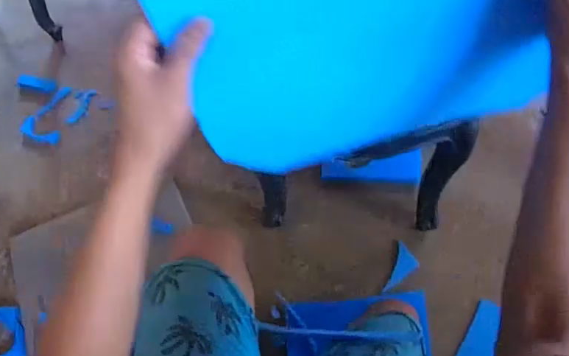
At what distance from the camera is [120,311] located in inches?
13.47

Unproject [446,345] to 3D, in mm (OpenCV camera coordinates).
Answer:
(355, 350, 871)

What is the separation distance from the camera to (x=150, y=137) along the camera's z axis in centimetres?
33.0

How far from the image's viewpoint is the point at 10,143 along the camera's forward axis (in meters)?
1.201

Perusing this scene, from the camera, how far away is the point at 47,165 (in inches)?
45.49

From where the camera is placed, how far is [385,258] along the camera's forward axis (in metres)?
0.954

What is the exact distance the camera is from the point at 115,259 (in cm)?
33.6

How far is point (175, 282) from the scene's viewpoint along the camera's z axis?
600 millimetres

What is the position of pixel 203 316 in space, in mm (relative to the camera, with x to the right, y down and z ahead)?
(-102, 186, 580)

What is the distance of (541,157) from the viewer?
0.347 meters

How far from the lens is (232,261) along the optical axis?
2.272 ft
